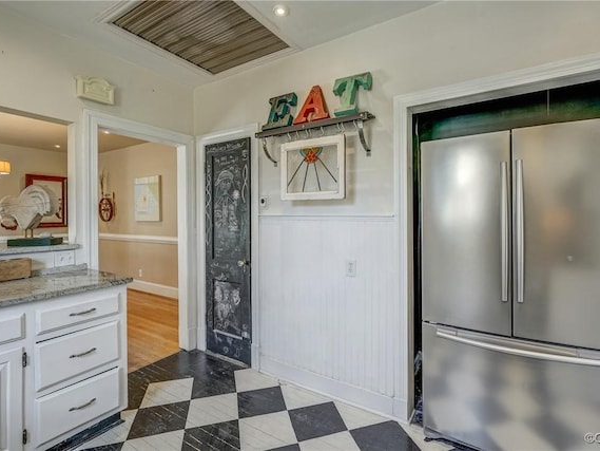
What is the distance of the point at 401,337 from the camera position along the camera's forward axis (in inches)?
84.2

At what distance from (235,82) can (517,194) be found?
2.47m

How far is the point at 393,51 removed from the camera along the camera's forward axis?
216 centimetres

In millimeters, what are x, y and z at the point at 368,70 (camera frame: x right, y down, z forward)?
(476, -1072, 2269)

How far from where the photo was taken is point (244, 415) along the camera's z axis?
2.25 meters

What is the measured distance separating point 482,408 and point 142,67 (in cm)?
352

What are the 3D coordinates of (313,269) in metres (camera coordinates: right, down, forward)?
(0.11, 0.34, 2.55)

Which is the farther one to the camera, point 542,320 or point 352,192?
point 352,192

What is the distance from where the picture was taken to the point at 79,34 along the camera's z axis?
8.01ft

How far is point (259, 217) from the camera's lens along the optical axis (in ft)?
9.38

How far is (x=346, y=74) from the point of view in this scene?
236 cm

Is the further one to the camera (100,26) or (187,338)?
(187,338)

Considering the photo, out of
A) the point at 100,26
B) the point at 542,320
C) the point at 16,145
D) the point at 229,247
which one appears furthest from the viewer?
the point at 16,145

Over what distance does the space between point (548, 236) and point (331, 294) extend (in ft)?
4.59

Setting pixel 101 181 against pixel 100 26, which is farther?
pixel 101 181

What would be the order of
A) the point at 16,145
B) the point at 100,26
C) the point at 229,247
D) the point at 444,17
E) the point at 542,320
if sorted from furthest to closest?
1. the point at 16,145
2. the point at 229,247
3. the point at 100,26
4. the point at 444,17
5. the point at 542,320

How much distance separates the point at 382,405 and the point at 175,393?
1.53m

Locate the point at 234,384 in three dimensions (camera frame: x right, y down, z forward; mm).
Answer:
(-519, 1274, 2670)

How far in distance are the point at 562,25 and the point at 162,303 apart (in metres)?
5.38

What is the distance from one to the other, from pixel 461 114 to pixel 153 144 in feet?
15.8

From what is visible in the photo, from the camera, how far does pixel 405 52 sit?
2.12 m

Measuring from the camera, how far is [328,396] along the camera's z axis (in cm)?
246

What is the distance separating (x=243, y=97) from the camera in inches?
117
